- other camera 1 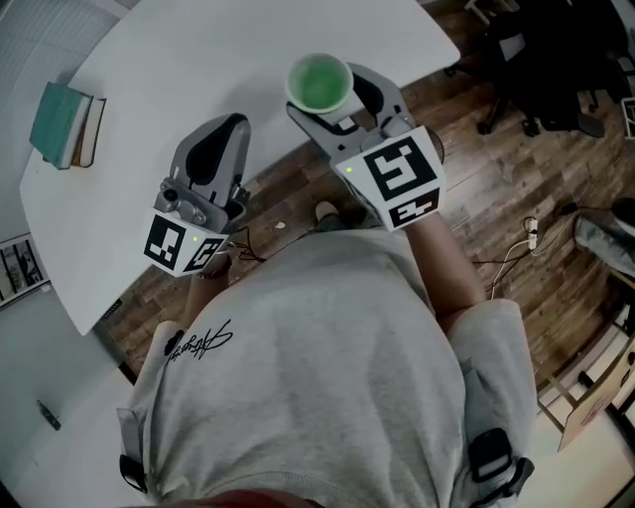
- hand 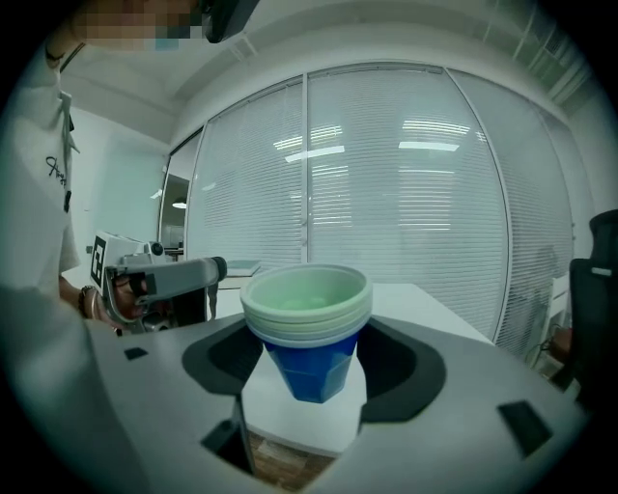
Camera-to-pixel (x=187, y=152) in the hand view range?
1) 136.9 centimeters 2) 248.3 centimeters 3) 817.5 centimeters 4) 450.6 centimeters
1
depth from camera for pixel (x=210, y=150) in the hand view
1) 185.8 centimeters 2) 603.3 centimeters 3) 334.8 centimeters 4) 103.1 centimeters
4
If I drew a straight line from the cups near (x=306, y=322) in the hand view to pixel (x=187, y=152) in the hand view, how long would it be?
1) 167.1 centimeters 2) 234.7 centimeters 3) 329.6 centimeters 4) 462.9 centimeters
2
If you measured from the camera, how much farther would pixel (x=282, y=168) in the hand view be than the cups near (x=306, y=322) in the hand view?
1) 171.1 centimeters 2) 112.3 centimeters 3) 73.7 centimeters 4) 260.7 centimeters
3
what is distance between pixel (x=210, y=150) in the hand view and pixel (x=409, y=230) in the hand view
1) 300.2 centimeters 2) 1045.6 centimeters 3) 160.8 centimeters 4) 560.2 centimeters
3
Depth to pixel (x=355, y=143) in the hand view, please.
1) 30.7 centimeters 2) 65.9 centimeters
2
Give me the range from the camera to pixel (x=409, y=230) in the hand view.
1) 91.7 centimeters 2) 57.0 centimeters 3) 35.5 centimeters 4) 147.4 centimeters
2
